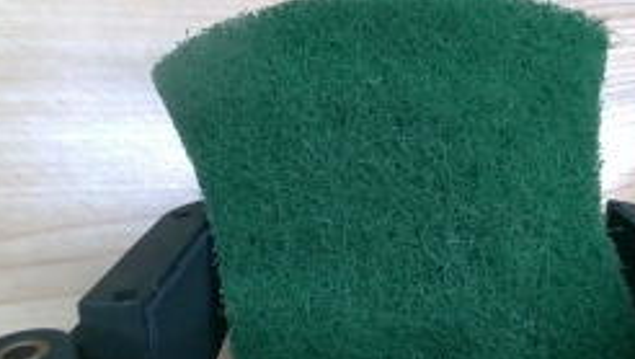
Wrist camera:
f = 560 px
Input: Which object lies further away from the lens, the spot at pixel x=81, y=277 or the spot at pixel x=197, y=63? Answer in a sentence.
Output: Comparing the spot at pixel x=197, y=63 and the spot at pixel x=81, y=277, the more distant object is the spot at pixel x=81, y=277.
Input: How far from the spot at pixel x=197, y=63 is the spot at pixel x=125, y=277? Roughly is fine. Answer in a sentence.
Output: A string stretched from the spot at pixel x=125, y=277 to the spot at pixel x=197, y=63 would measure 3 cm.
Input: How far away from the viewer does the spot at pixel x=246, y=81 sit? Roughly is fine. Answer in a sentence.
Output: The spot at pixel x=246, y=81 sits 7 cm from the camera.
